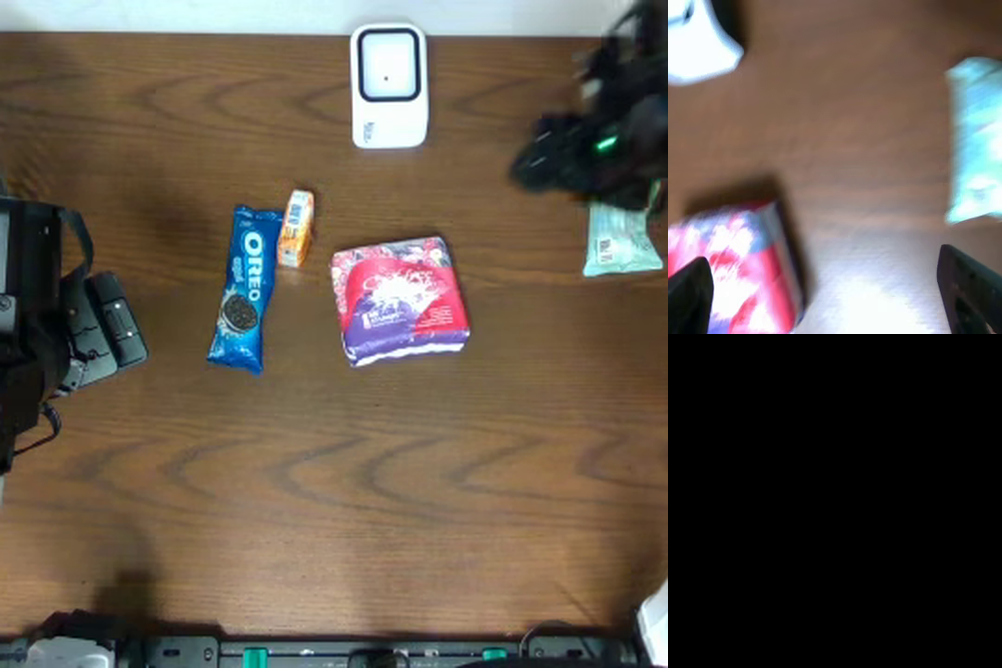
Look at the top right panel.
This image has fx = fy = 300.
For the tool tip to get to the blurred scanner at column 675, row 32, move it 12.7 centimetres to the left, 6.8 centimetres up and 21.8 centimetres forward.
